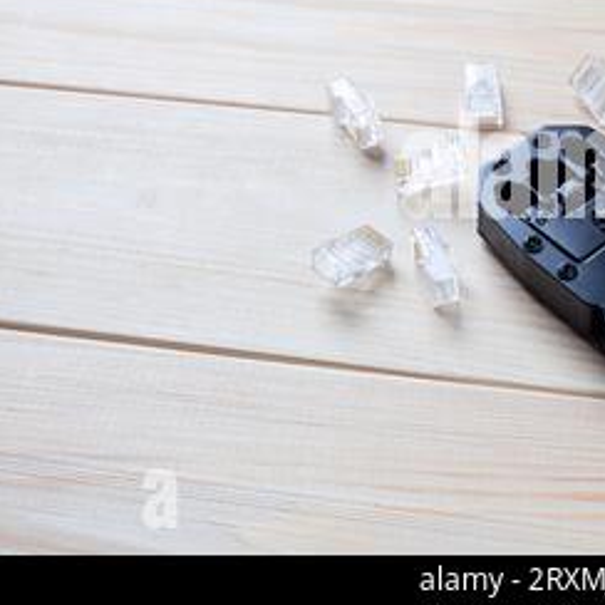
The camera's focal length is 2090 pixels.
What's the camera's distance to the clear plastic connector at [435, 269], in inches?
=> ~21.1 inches
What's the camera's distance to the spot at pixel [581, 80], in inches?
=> ~22.6 inches
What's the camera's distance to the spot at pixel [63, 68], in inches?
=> ~22.9 inches
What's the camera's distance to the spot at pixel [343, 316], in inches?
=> ~21.0 inches
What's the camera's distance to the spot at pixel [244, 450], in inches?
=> ~20.2 inches
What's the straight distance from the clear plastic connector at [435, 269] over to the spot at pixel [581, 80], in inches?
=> ~2.9 inches
